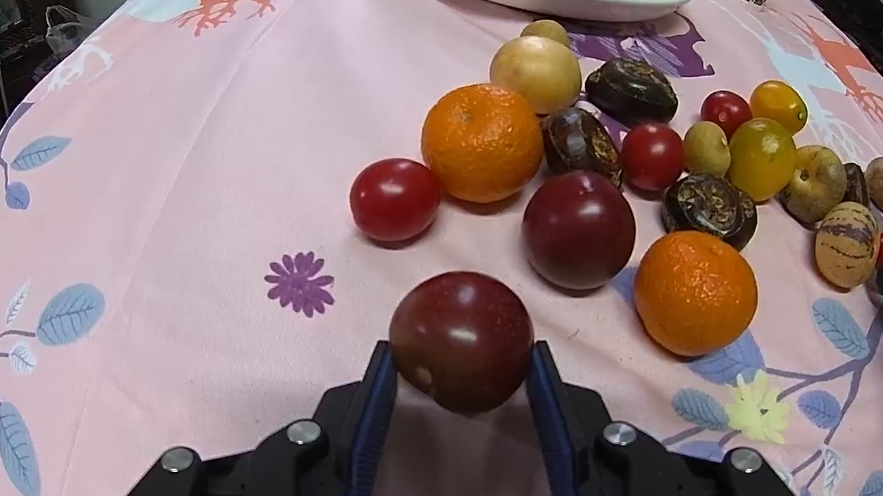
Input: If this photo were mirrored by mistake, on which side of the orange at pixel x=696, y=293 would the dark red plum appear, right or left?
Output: right
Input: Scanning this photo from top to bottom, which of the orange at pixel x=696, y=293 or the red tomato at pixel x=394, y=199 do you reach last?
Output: the orange
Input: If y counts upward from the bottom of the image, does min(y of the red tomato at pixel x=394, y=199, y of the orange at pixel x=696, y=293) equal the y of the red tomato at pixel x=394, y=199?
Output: no
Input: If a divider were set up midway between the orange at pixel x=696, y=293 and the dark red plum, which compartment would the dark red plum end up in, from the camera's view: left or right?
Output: left
